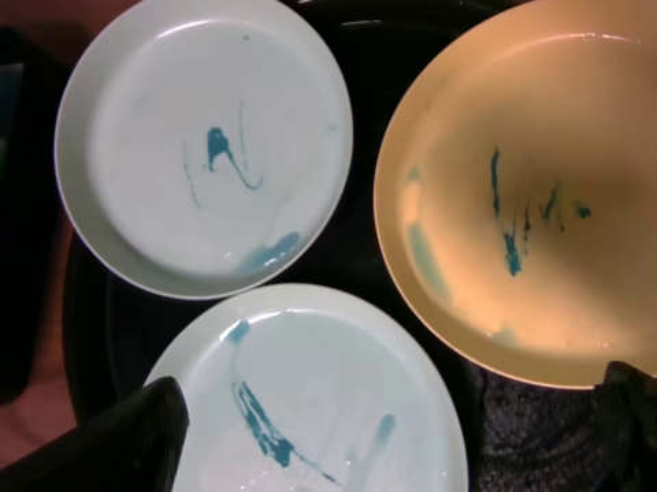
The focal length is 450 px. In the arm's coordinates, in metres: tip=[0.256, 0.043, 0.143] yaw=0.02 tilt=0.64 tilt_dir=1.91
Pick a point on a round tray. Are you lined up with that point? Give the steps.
Round tray: pixel (101, 340)
Going straight down, the gripper lands at: (444, 357)
Gap right in the image ≈ -0.217 m
Gap up in the image ≈ 0.004 m
Image right, in the arm's axes = (cos(yaw), sin(yaw)) = (cos(0.02), sin(0.02)) = (1.000, 0.020)
Image up, in the arm's axes = (-sin(yaw), cos(yaw)) = (-0.020, 1.000)
Move = gap right × image right + gap up × image up = -0.217 × (1.000, 0.020) + 0.004 × (-0.020, 1.000) = (-0.217, 0.000) m
Goal = tip + move = (0.256, 0.043) + (-0.217, 0.000) = (0.039, 0.043) m
Length of the move = √((-0.217)² + 0.000²) = 0.217 m
Lined up (within 0.02 m)? 0.217 ≥ 0.02, so no
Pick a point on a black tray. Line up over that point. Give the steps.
Black tray: pixel (362, 260)
Going straight down, the gripper lands at: (444, 357)
Gap right in the image ≈ -0.046 m
Gap up in the image ≈ 0.054 m
Image right, in the arm's axes = (cos(yaw), sin(yaw)) = (cos(0.02), sin(0.02)) = (1.000, 0.020)
Image up, in the arm's axes = (-sin(yaw), cos(yaw)) = (-0.020, 1.000)
Move = gap right × image right + gap up × image up = -0.046 × (1.000, 0.020) + 0.054 × (-0.020, 1.000) = (-0.047, 0.053) m
Goal = tip + move = (0.256, 0.043) + (-0.047, 0.053) = (0.209, 0.096) m
Length of the move = √((-0.047)² + 0.053²) = 0.071 m
Lined up to begin with (within 0.02 m)? 0.071 ≥ 0.02, so no
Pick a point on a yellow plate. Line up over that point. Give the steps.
Yellow plate: pixel (589, 192)
Going straight down, the gripper lands at: (444, 357)
Gap right in the image ≈ 0.075 m
Gap up in the image ≈ 0.082 m
Image right, in the arm's axes = (cos(yaw), sin(yaw)) = (cos(0.02), sin(0.02)) = (1.000, 0.020)
Image up, in the arm's axes = (-sin(yaw), cos(yaw)) = (-0.020, 1.000)
Move = gap right × image right + gap up × image up = 0.075 × (1.000, 0.020) + 0.082 × (-0.020, 1.000) = (0.073, 0.084) m
Goal = tip + move = (0.256, 0.043) + (0.073, 0.084) = (0.329, 0.127) m
Length of the move = √(0.073² + 0.084²) = 0.111 m
Lined up to begin with (within 0.02 m)? 0.111 ≥ 0.02, so no
